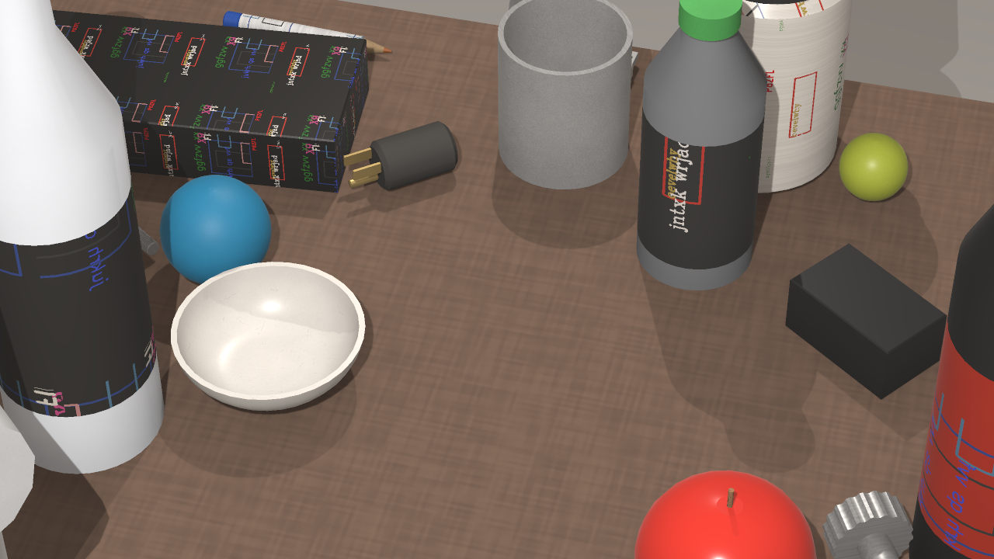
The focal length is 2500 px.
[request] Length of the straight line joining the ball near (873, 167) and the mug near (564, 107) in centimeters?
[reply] 16 centimeters.
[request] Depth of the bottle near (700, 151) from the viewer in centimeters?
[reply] 121 centimeters.
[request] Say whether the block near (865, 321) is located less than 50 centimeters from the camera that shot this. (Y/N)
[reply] N.
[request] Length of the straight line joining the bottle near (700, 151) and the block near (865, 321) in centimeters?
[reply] 12 centimeters.
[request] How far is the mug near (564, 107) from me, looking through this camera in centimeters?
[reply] 130 centimeters.
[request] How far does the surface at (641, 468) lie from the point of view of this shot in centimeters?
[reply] 119 centimeters.
